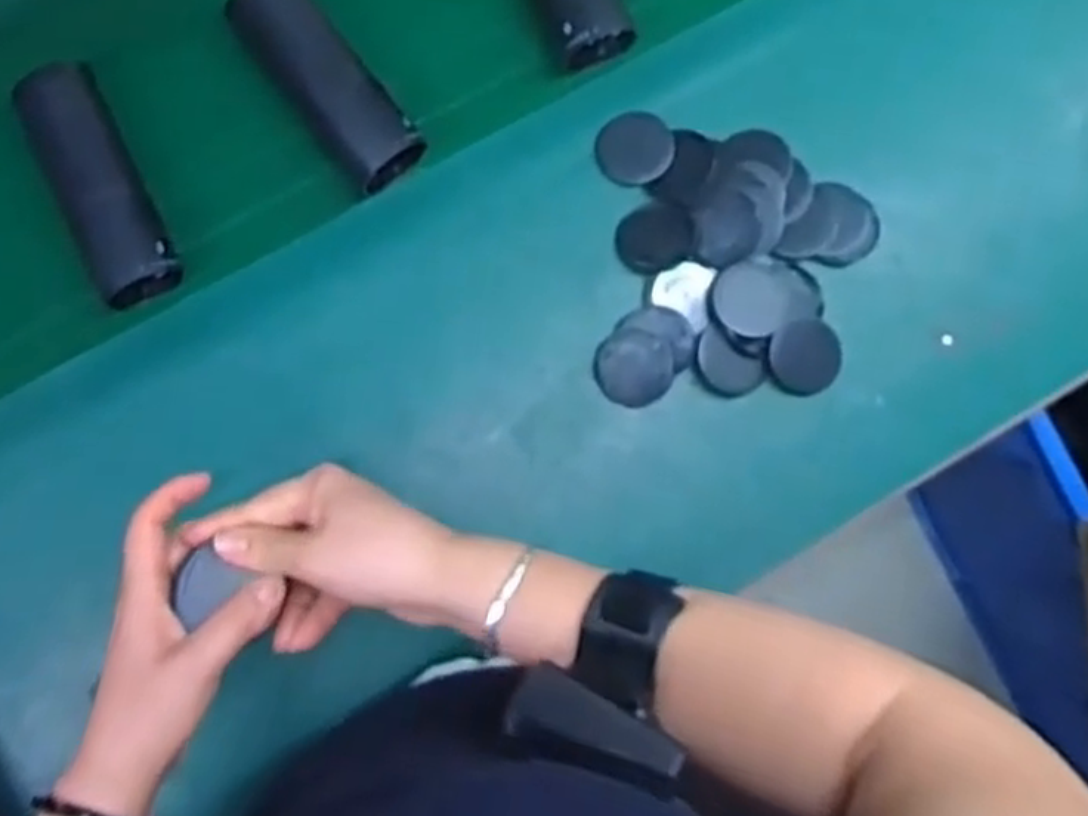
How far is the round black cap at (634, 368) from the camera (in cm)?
70.7
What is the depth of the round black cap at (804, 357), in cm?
70.9
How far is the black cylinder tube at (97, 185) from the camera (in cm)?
70.4
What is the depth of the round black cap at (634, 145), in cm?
73.5
